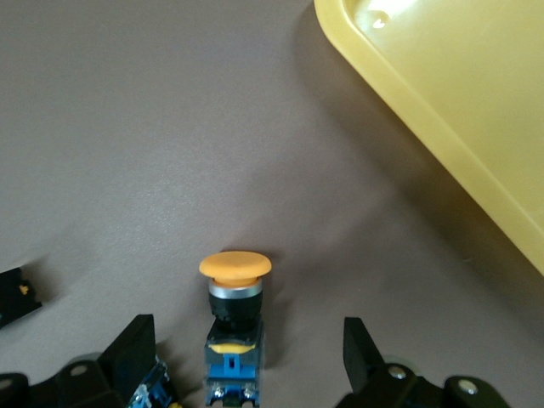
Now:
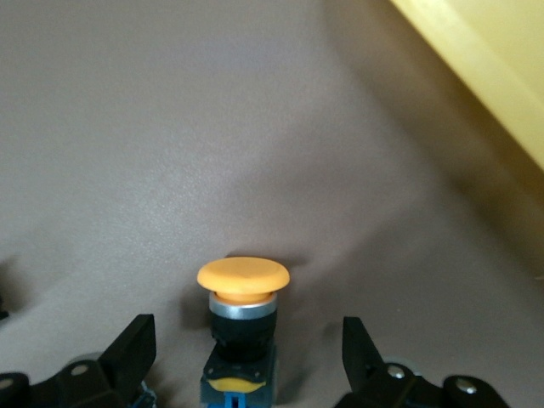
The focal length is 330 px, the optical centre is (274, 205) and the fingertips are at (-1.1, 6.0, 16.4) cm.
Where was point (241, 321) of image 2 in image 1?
[234, 300]
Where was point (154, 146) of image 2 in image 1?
[159, 163]
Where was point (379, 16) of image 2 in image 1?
[337, 58]
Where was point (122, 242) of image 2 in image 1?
[135, 242]
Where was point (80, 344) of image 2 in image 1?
[102, 327]
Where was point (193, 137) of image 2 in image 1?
[191, 155]
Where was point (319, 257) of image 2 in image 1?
[295, 249]
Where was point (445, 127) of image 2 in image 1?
[391, 145]
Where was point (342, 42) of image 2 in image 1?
[309, 78]
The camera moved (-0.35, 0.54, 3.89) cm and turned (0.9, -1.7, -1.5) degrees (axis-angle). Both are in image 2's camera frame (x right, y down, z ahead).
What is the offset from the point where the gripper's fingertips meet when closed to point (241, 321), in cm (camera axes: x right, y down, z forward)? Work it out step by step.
In image 1: (234, 300)
Lens distortion: small
Corrected for the turn = (234, 300) rotated by (-0.9, 1.7, 1.5) degrees = (241, 304)
Shift in y = 304 - 321 = -17 px
Pixels from centre = 304 - 205 = 99 px
Depth = (focal length * move down - pixels from centre * move ahead) / shift = (330 * 0.54 - 99 * 3.89) / (-17) = (178.2 - 385.11) / (-17) = -206.91 / (-17) = 12.2 cm
Right of the camera = (x - centre x) * depth / focal length = (241 - 274) * 12.2 / 330 = -1.2 cm
Down from the camera = (y - centre y) * depth / focal length = (321 - 205) * 12.2 / 330 = 4.3 cm
Offset = (right, down, depth) - fingertips = (-1.2, 4.3, 12.2) - (-1.1, 6.0, 16.4) = (-0.1, -1.7, -4.2) cm
Would the fingertips close on that exact spot? no
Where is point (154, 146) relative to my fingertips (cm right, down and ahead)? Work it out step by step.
In image 1: (159, 163)
Lens distortion: small
Corrected for the turn = (159, 163) rotated by (-0.9, 1.7, 1.5) degrees = (171, 166)
Shift in y = 166 - 146 = 20 px
Pixels from centre = 166 - 205 = -39 px
Depth = (focal length * move down - pixels from centre * move ahead) / shift = (330 * 0.54 - (-39) * 3.89) / 20 = (178.2 - (-151.71)) / 20 = 329.91 / 20 = 16.5 cm
Right of the camera = (x - centre x) * depth / focal length = (154 - 274) * 16.5 / 330 = -6.0 cm
Down from the camera = (y - centre y) * depth / focal length = (146 - 205) * 16.5 / 330 = -3.0 cm
Offset = (right, down, depth) - fingertips = (-6.0, -3.0, 16.5) - (-1.1, 6.0, 16.4) = (-4.9, -9.0, 0.1) cm
Would the fingertips close on that exact spot? no
